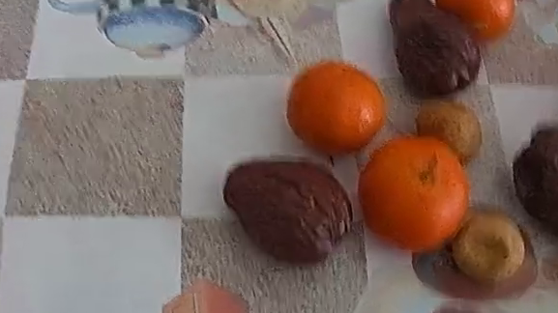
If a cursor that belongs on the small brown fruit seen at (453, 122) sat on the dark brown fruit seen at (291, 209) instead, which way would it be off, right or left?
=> Left.
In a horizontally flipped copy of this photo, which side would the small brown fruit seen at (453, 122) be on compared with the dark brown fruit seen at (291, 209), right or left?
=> Left.
